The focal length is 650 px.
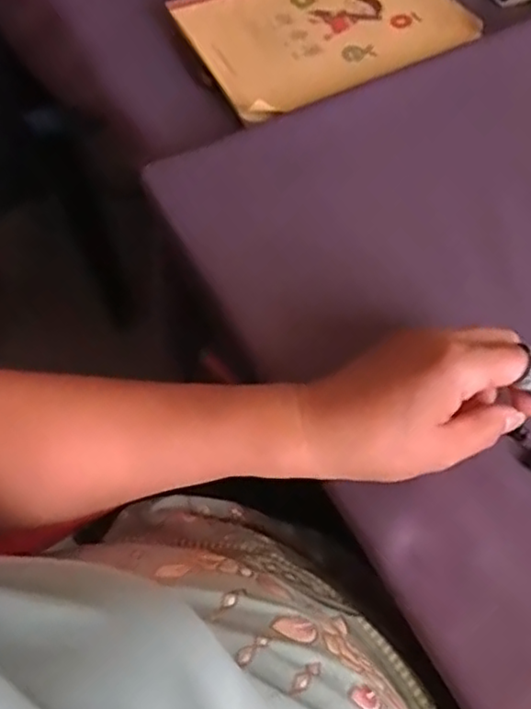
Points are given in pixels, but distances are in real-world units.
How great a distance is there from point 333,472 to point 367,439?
0.081ft

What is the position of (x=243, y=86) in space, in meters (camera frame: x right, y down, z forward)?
(-0.016, -0.202, 0.507)

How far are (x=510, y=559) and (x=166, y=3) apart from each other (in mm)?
477

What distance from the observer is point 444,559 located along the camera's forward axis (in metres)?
0.33

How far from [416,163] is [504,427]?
214 millimetres

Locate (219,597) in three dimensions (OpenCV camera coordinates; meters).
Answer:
(-0.021, 0.110, 0.290)

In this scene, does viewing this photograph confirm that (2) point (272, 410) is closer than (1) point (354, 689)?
No

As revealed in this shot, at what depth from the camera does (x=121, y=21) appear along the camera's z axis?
0.54m

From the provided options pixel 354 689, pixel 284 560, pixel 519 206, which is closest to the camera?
pixel 354 689

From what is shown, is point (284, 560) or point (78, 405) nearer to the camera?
point (78, 405)

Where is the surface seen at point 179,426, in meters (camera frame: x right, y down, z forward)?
(-0.041, 0.035, 0.314)

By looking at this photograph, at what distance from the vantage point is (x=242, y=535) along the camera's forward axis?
0.40 metres

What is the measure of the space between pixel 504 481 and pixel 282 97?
330 mm

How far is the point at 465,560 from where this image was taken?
1.095 feet

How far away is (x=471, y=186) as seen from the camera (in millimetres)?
468

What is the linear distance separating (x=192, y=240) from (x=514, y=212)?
0.23 metres

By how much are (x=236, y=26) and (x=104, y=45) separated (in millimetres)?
107

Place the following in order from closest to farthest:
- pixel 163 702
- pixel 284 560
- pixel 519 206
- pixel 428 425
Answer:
1. pixel 163 702
2. pixel 428 425
3. pixel 284 560
4. pixel 519 206

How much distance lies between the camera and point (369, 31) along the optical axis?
54.0cm

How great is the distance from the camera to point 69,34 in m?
0.54

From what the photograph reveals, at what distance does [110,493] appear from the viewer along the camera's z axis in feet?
1.03

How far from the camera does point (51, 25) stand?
0.55m
